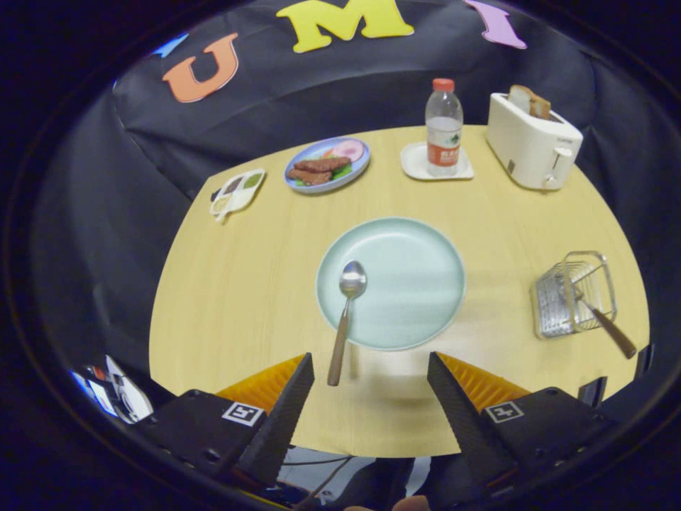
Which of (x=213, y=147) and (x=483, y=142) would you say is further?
(x=213, y=147)

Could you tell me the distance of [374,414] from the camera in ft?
0.706

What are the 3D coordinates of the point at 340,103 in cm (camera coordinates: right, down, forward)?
(-2.0, -52.1, 53.5)

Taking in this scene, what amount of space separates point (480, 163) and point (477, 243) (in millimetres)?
241

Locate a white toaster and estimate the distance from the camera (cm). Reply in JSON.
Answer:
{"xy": [532, 142], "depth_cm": 21.4}

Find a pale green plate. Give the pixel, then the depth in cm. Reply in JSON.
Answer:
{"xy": [408, 248], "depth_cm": 32.1}

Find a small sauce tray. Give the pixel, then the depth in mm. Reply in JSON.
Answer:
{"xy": [236, 191], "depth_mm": 534}

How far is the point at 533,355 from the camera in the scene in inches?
7.32

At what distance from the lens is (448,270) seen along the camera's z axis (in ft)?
0.923

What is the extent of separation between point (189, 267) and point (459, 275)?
55.8cm

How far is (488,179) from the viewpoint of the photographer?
1.153 feet

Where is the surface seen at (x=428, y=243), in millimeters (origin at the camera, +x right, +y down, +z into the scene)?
(126, -20, 311)

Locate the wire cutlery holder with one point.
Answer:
[571,294]

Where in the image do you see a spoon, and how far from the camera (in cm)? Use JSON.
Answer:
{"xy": [345, 319], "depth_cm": 26.9}

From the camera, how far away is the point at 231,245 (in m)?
0.446

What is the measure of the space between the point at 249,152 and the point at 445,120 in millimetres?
700

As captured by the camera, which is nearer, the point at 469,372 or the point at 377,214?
the point at 469,372

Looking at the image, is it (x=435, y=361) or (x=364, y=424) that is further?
(x=364, y=424)

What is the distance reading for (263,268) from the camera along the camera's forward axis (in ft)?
1.269

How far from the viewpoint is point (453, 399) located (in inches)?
3.19

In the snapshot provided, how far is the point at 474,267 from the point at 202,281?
0.507 m

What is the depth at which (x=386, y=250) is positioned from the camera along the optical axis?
0.331 m

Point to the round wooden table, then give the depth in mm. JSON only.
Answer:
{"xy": [252, 284], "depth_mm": 376}
